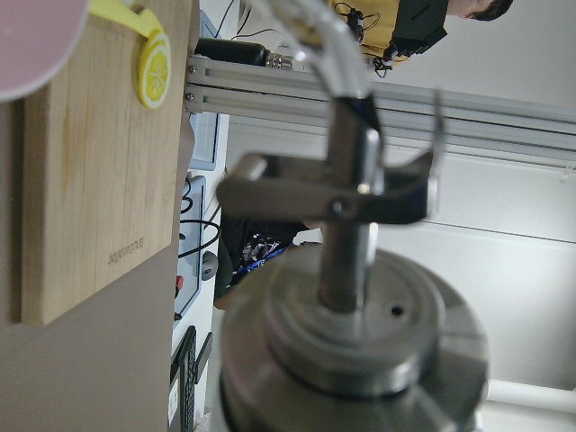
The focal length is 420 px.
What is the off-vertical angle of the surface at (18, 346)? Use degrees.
90 deg
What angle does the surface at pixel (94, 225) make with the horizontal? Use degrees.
1 deg
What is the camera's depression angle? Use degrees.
4 deg
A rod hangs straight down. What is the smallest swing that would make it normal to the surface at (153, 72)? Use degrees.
8 deg
